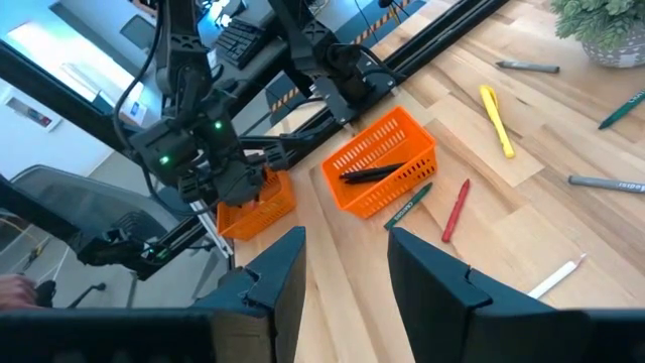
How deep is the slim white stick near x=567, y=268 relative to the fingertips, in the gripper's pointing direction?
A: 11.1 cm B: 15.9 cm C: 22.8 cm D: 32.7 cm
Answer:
B
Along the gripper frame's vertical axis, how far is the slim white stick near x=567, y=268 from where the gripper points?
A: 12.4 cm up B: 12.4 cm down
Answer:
B
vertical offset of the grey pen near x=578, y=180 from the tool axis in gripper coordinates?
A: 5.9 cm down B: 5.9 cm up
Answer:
A
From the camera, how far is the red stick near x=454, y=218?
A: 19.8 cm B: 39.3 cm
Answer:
B
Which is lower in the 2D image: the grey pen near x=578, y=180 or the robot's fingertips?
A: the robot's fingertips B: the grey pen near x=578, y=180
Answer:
A
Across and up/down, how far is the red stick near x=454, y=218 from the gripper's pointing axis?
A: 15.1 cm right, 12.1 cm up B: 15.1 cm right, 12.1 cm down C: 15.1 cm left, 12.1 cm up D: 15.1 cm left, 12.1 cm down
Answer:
B
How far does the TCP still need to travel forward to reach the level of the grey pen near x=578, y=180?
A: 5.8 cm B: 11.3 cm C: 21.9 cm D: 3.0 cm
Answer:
C
